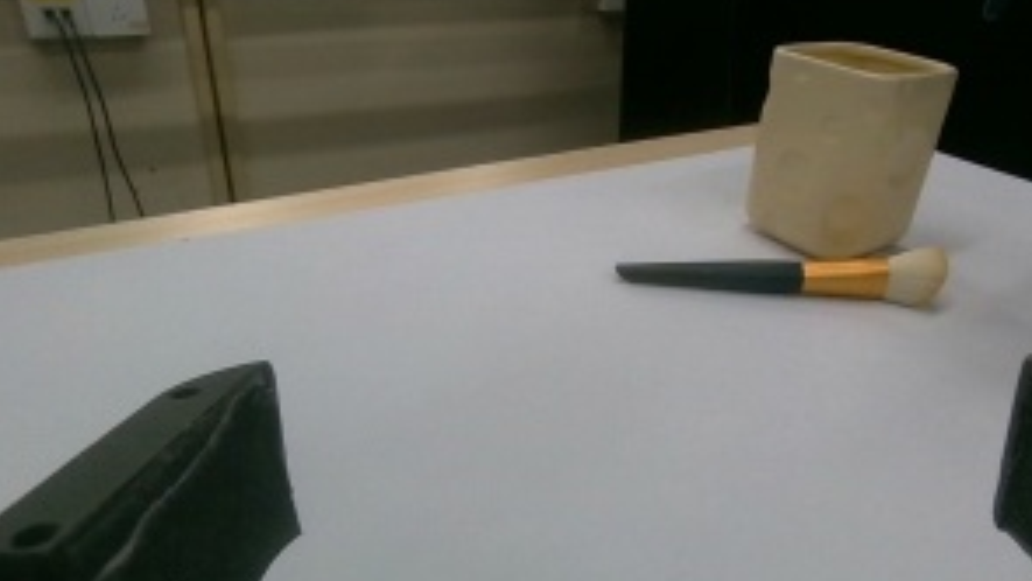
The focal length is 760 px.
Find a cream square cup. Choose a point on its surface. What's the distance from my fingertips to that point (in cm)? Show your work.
Where the fingertips would meet: at (633, 391), depth: about 11.4 cm
Cream square cup: at (858, 96), depth: about 39.3 cm
Forward = object depth - fingertip depth = 39.3 - 11.4 = 27.9 cm
Right of the fingertips: about 14.1 cm
Down from the fingertips: about -13.4 cm
Straight-line distance = sqrt(forward^2 + right^2 + down^2) = sqrt(27.9^2 + 14.1^2 + (-13.4)^2) = 34.0 cm
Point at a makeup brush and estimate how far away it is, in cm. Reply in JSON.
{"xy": [904, 278], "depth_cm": 39.6}
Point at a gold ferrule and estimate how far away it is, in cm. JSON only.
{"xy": [851, 278], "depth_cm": 40.0}
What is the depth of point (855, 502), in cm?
27.0
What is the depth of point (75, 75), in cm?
122.9
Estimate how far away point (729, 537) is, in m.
0.251
